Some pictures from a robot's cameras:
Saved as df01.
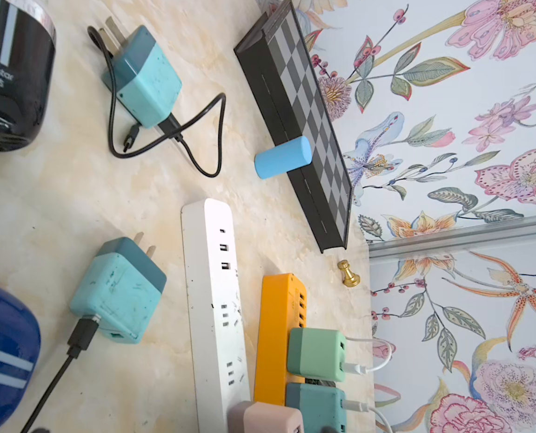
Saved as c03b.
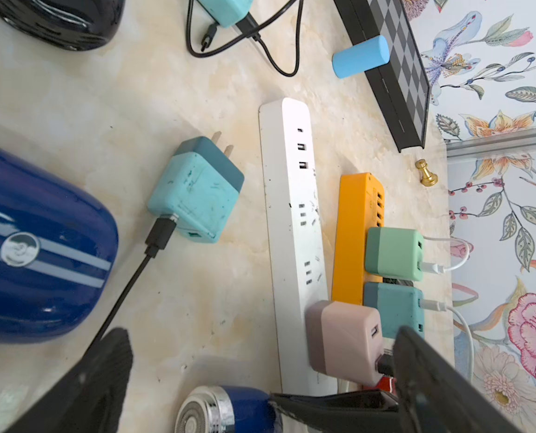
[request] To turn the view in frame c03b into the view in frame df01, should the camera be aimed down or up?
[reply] up
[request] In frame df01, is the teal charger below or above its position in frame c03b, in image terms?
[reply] below
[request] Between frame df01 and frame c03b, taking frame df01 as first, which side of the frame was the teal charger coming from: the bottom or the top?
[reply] the bottom
